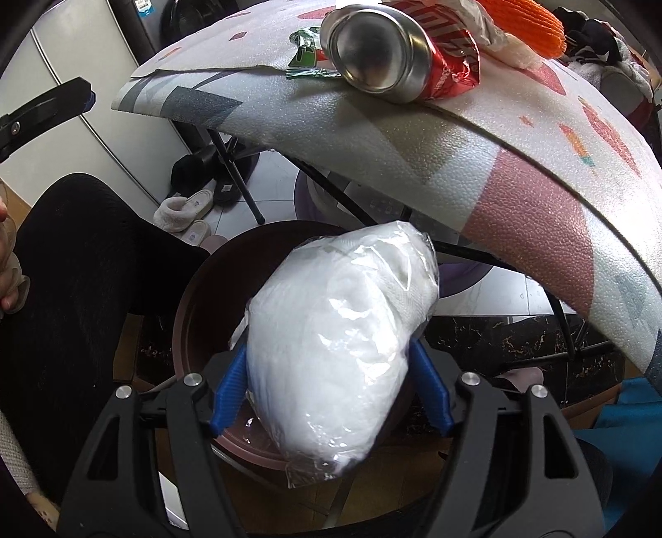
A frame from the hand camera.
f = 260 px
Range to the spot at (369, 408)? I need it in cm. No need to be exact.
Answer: Depth: 7 centimeters.
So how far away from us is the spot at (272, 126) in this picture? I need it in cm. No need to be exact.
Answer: Around 13 centimeters.
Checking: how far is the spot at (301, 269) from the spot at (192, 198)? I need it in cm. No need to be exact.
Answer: Estimated: 77 centimeters.
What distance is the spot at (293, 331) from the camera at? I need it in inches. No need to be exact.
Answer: The spot at (293, 331) sits about 3 inches away.
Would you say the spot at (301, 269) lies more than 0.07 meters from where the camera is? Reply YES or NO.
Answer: YES.
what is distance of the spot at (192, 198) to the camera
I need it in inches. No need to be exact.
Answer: It's 27 inches away.
